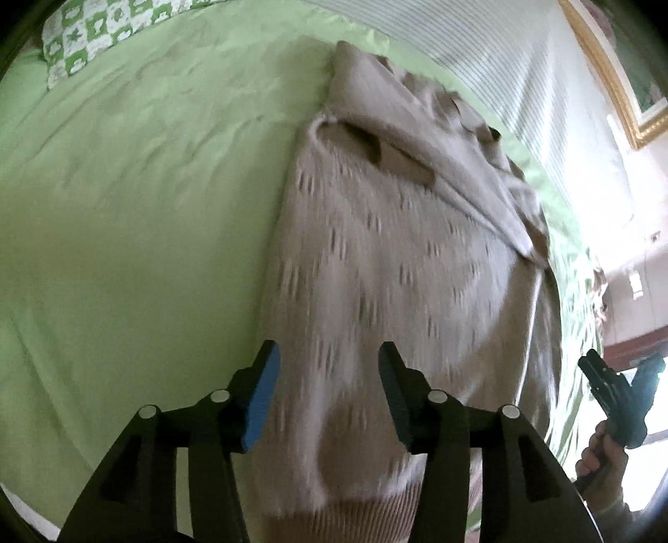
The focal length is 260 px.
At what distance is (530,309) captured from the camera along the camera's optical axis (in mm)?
290

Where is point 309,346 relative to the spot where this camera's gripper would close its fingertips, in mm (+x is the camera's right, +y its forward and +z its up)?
(-14, 29, -9)

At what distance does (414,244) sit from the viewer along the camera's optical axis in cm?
22.9

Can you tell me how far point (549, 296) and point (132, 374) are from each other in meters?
0.535

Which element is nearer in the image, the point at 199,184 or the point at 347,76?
the point at 199,184

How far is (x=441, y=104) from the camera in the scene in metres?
0.302

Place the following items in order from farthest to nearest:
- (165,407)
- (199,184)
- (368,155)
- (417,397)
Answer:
(368,155), (199,184), (165,407), (417,397)

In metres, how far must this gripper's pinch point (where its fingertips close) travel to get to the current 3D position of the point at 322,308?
0.042

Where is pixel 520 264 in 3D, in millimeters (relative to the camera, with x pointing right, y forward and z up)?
(294, 319, 21)

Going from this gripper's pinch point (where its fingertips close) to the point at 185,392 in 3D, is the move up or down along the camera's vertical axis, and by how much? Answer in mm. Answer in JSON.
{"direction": "down", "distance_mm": 34}

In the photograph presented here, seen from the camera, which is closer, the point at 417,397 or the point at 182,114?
the point at 417,397

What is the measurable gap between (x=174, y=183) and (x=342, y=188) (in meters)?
0.134

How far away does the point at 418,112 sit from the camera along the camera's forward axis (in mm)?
278

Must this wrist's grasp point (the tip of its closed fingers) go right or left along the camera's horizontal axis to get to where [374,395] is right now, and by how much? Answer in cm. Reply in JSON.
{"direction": "right", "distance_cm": 3.2}

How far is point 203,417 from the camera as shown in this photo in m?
0.064

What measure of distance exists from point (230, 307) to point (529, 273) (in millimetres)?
408

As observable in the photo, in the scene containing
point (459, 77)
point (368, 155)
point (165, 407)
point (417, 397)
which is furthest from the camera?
point (459, 77)

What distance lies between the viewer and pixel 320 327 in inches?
6.54

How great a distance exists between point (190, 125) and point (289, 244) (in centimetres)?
14.3

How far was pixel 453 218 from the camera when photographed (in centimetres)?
26.5

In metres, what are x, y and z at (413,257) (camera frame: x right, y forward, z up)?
(0.074, 0.223, 0.018)

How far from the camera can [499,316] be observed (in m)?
0.262

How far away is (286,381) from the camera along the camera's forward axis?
0.145m

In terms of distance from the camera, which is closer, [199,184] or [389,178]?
[199,184]

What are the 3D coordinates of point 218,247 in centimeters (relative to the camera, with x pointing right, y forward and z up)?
(-7.5, 15.8, 2.0)

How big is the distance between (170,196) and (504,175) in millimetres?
470

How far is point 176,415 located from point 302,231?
141 mm
